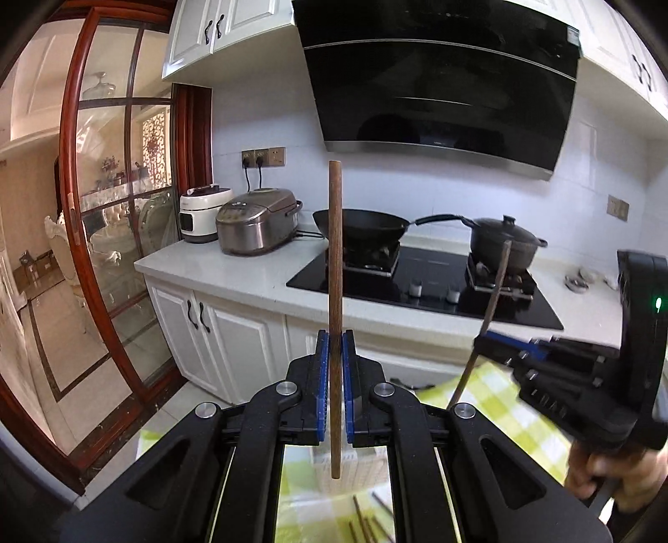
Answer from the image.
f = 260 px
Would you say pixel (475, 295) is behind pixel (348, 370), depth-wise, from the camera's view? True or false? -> True
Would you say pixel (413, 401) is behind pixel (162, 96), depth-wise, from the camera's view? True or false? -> False
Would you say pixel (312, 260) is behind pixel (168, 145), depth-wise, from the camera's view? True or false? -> False
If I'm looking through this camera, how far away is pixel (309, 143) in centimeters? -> 102.9 centimetres
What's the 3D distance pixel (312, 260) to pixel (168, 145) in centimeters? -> 108.1 centimetres
